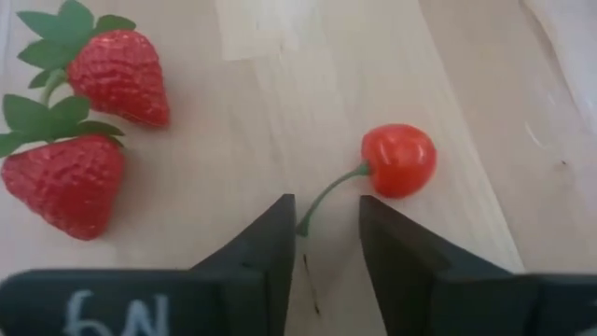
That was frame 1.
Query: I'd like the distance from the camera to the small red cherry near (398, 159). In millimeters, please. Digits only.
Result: 98
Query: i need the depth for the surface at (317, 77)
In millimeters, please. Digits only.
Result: 128
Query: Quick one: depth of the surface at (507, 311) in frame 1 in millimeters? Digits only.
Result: 42
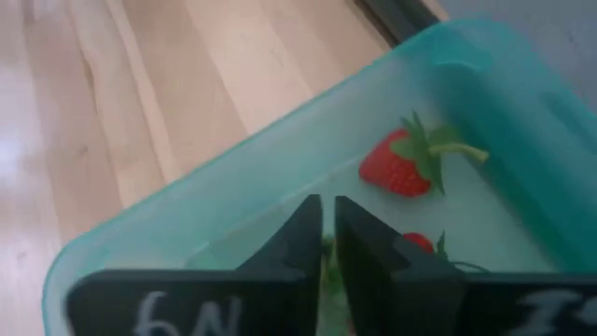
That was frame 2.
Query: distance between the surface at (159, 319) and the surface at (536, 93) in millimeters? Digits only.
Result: 119
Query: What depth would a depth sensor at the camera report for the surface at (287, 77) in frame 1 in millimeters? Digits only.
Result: 128
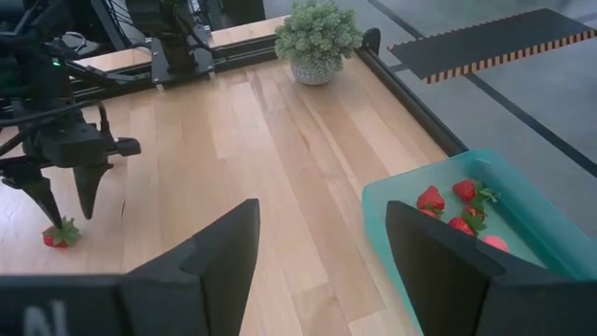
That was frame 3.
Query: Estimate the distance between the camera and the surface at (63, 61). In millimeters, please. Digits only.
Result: 346
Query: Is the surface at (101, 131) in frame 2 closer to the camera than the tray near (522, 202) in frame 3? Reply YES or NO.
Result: YES
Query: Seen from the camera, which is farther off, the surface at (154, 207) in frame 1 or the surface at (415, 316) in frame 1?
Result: surface at (154, 207) in frame 1
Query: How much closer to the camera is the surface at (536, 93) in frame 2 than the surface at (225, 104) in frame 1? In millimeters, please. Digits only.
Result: 27
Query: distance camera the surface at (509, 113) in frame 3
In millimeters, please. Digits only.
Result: 1822
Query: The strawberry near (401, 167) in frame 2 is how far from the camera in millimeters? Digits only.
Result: 133
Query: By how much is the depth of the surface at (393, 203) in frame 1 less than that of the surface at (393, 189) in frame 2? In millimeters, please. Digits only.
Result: 28
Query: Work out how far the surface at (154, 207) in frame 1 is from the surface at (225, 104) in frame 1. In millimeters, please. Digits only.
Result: 48
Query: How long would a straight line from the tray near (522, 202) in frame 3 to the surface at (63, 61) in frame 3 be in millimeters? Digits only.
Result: 559
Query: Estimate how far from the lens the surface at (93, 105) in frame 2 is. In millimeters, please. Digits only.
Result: 228
